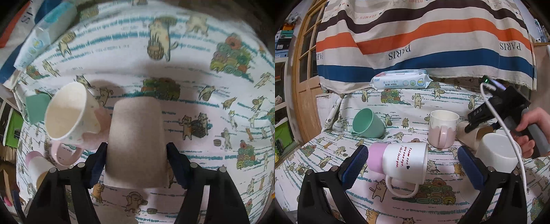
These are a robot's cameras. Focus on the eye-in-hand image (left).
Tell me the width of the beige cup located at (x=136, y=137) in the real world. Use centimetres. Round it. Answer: Roughly 6 centimetres.
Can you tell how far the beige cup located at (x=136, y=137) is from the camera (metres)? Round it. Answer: Estimated at 0.11 metres.
